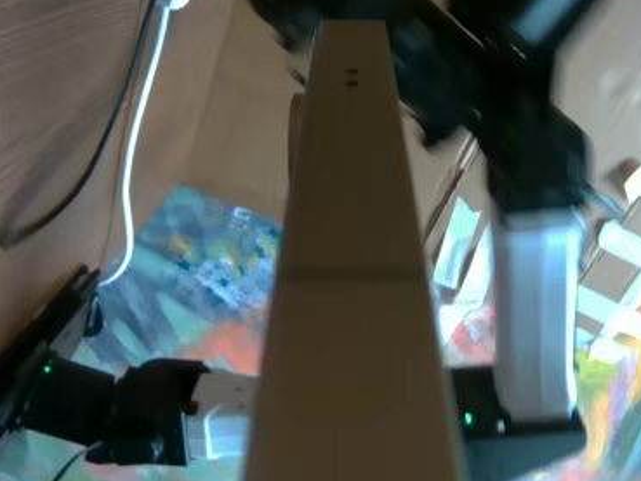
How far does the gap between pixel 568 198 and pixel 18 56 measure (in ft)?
1.127

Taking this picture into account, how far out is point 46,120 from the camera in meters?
0.402

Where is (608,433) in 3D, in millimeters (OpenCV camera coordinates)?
(656, 439, 1233)

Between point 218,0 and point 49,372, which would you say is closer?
point 49,372

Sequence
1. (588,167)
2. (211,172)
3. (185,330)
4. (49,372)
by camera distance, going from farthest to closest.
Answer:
(185,330), (211,172), (49,372), (588,167)

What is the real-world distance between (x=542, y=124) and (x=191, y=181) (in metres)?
0.783

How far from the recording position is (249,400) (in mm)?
471

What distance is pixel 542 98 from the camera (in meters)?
0.330

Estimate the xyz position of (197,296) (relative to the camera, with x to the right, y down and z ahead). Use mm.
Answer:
(-241, 110, 1136)

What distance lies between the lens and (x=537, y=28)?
317mm

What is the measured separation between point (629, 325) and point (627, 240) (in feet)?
0.658

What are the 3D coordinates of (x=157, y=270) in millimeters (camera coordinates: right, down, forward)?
(-313, 58, 1116)

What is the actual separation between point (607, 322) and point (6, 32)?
3.648 feet

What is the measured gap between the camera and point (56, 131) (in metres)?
0.424

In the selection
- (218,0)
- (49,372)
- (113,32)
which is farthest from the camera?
(218,0)

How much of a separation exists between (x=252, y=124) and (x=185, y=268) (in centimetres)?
32.4

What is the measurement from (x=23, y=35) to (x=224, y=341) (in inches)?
35.86

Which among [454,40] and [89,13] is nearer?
[454,40]

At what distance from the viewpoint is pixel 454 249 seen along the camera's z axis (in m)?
1.039

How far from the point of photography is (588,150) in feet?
1.135

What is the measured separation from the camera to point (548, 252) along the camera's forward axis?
0.376 m

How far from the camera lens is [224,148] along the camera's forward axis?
0.988 metres
